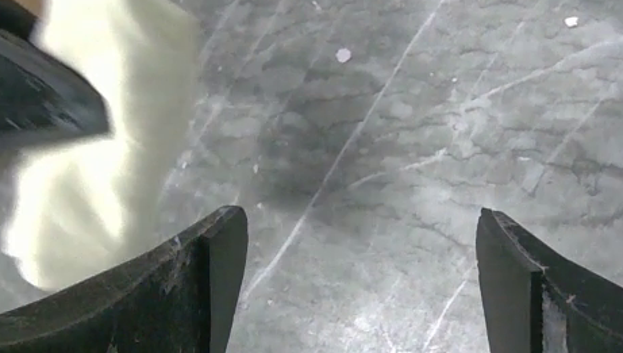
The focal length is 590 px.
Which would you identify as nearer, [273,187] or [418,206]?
[418,206]

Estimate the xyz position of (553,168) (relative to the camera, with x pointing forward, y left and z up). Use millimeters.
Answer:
(197, -85, 3)

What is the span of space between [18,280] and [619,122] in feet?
1.202

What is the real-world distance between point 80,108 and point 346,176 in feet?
0.352

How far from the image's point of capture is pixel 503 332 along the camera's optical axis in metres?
0.113

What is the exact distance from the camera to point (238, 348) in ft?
0.918

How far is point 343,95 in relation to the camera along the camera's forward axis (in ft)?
0.836

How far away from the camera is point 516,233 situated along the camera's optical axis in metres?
0.118

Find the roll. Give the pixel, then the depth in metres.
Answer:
(133,96), 0.186 metres

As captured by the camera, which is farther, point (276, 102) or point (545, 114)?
point (276, 102)

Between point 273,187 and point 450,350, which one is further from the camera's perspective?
point 273,187

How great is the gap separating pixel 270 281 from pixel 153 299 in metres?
0.176

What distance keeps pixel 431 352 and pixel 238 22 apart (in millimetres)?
182

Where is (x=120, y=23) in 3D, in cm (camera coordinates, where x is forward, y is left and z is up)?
(17.9, 5.5, 4.5)

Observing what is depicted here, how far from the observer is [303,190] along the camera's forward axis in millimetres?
264

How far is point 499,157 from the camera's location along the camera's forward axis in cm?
21.0

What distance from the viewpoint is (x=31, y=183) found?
0.202 m

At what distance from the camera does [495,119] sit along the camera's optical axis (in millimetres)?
212
